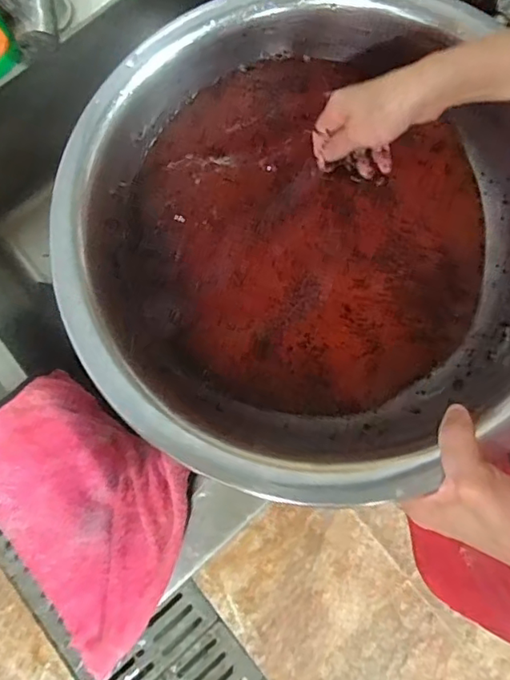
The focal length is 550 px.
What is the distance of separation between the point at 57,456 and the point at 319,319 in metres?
0.273

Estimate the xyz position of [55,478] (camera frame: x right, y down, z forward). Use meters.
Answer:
(-0.183, 0.114, 0.525)

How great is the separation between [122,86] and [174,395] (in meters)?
0.265

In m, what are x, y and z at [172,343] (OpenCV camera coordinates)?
(-0.073, -0.006, 0.484)

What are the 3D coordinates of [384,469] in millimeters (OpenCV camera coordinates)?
(83, 76, 385)

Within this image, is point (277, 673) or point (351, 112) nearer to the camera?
point (351, 112)

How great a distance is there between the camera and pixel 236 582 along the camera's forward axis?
137.6cm

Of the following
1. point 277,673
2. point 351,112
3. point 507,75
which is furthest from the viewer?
point 277,673

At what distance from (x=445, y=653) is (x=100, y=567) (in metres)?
1.128

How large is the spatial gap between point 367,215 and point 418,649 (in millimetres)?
1195

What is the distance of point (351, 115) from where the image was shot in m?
0.414

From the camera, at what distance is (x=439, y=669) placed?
138.3 cm

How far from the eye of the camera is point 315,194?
493 mm

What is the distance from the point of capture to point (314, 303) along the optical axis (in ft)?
1.641

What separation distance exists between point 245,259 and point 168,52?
19.8cm

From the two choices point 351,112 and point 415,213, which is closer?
point 351,112

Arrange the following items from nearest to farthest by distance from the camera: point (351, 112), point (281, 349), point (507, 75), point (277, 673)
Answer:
point (507, 75) → point (351, 112) → point (281, 349) → point (277, 673)

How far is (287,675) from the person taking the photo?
1358 millimetres

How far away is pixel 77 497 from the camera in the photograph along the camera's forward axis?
1.724 feet

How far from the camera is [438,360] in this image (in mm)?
500

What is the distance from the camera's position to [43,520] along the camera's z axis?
0.520 metres

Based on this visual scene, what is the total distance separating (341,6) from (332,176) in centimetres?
15.2
